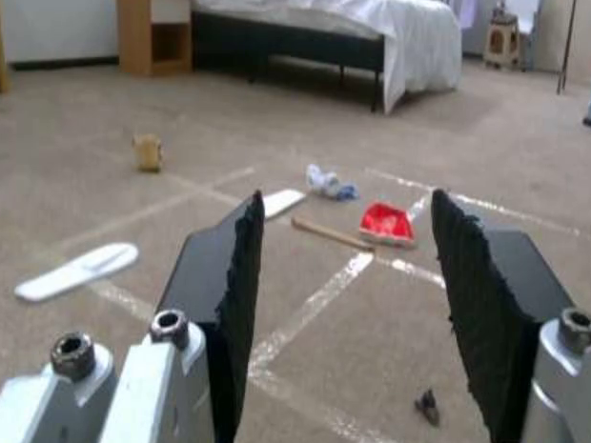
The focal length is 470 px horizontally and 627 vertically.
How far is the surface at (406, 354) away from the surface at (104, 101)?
around 213 cm

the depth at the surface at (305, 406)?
around 77 cm

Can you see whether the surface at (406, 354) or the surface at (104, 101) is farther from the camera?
the surface at (104, 101)

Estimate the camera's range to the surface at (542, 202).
around 174 cm

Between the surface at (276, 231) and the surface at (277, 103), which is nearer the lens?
the surface at (276, 231)

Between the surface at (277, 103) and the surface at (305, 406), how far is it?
around 219 cm

